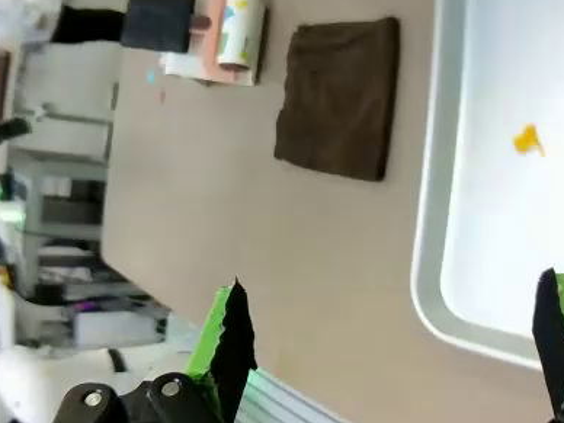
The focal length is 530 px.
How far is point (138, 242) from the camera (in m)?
0.88
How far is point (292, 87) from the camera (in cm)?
60.6
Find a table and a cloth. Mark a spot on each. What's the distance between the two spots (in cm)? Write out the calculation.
Table: pixel (266, 208), depth ~ 62.9 cm
Cloth: pixel (339, 98), depth ~ 55.1 cm
Gap in the image plane ~ 14.8 cm
Depth gap = 62.9 - 55.1 = 7.8 cm
Total distance = sqrt(gap in the image plane**2 + depth gap**2) = sqrt(14.8**2 + 7.8**2) = 16.7 cm
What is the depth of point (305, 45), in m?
0.60
